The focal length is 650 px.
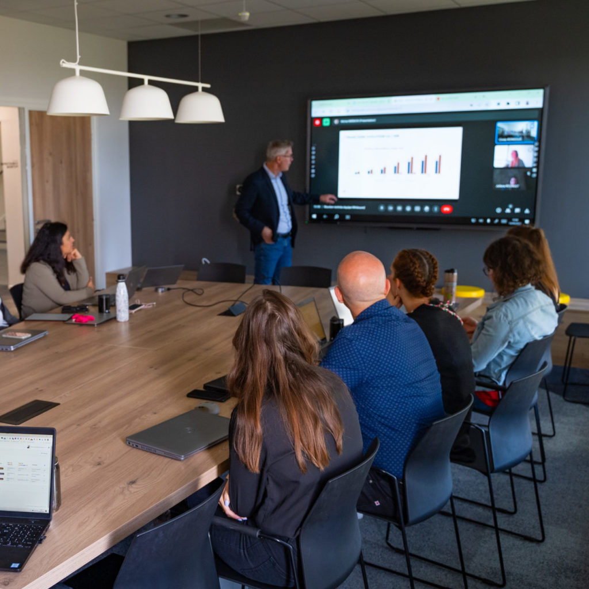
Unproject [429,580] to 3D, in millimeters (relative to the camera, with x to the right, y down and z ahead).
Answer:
(543, 1149, 2613)

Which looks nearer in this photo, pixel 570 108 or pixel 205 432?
pixel 205 432

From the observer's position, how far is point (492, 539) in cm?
292

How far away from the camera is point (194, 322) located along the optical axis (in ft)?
11.8

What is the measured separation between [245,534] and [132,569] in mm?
393

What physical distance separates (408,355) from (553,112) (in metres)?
3.95

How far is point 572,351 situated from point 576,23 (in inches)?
102

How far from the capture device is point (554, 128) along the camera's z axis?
211 inches

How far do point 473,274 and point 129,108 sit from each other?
11.6 feet

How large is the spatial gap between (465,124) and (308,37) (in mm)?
1752

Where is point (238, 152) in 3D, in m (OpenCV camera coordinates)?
(-0.57, -1.45, 6.64)

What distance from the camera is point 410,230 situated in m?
6.02

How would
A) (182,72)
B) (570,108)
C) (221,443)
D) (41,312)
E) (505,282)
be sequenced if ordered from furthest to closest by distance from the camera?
1. (182,72)
2. (570,108)
3. (41,312)
4. (505,282)
5. (221,443)

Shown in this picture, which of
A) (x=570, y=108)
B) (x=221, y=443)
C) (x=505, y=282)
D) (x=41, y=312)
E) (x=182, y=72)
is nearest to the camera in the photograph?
(x=221, y=443)

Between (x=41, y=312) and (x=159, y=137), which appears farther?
(x=159, y=137)

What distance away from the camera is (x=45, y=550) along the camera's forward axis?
4.68 ft

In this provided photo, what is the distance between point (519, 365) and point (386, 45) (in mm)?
3783

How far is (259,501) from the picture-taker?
179 cm

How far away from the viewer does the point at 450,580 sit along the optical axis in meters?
2.61

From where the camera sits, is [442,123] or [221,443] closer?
[221,443]

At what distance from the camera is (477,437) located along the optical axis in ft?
8.69

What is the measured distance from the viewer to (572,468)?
3.65 m

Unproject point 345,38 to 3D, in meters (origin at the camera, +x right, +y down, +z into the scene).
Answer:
(0.47, -2.36, 6.00)
